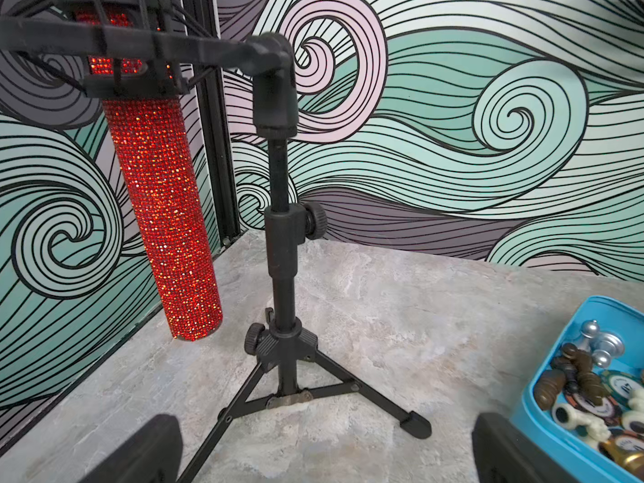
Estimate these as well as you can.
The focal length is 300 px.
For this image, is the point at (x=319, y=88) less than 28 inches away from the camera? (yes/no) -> yes
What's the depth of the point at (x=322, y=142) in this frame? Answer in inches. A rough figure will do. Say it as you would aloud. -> twenty inches
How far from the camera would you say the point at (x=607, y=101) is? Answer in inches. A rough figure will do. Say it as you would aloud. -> fifteen inches
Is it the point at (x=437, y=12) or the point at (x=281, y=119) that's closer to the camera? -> the point at (x=281, y=119)
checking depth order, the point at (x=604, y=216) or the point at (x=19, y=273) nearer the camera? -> the point at (x=19, y=273)
